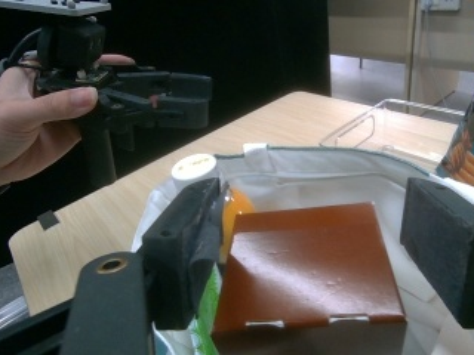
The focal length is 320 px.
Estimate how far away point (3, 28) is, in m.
0.87
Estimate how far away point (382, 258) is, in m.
0.09
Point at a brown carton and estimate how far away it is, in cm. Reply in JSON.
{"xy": [308, 301], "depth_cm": 8.9}
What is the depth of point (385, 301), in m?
0.07
